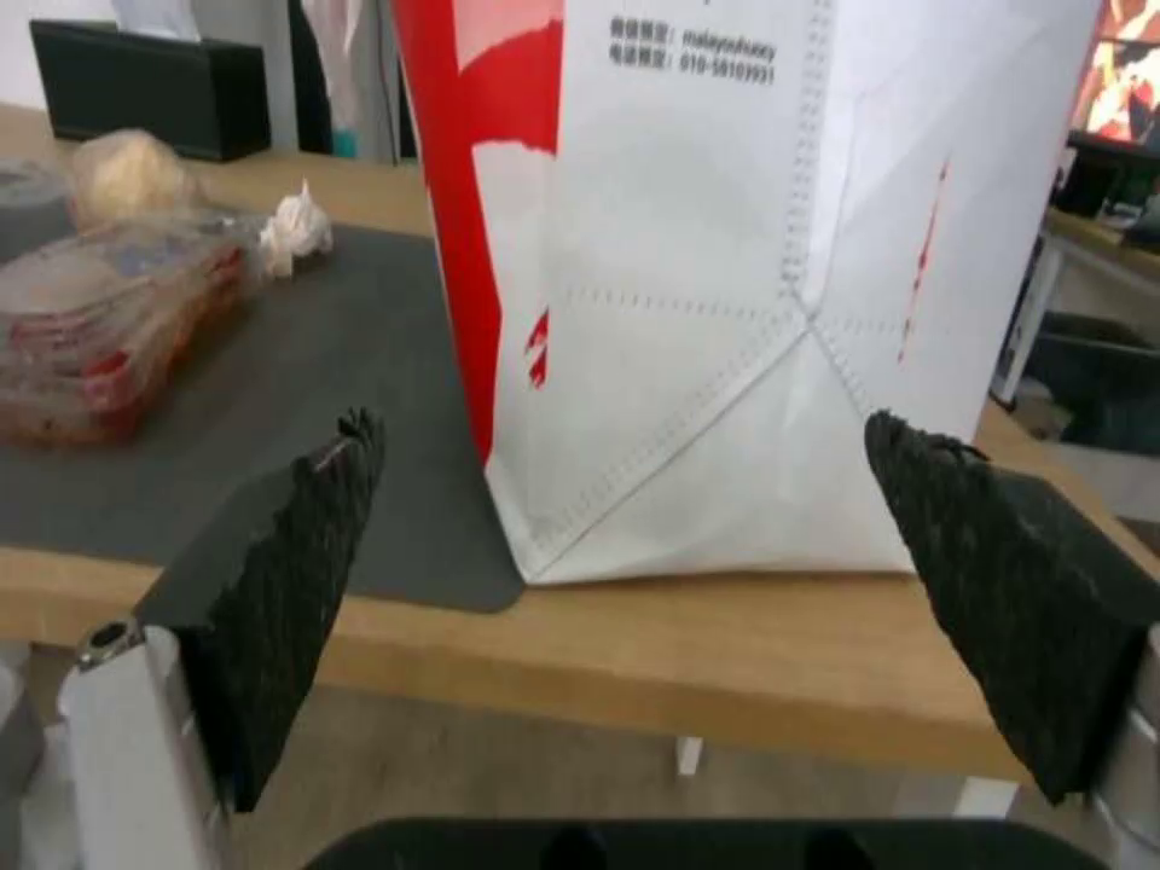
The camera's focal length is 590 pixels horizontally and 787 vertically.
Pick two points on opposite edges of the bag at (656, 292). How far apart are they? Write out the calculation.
True size ≈ 23.6 cm
Edges: (446, 292), (1016, 292)
Apparent size = 1016 − 446 = 570 px
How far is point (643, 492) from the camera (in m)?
0.236
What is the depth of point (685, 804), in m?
1.061
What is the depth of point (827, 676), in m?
0.230
